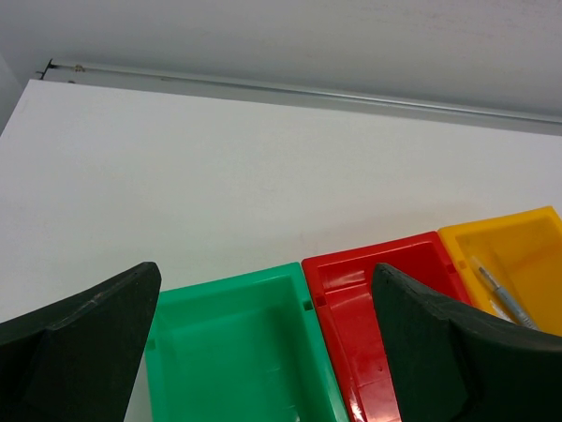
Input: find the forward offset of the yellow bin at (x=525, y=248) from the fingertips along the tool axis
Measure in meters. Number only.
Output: 0.123
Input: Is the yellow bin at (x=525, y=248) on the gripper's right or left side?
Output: right
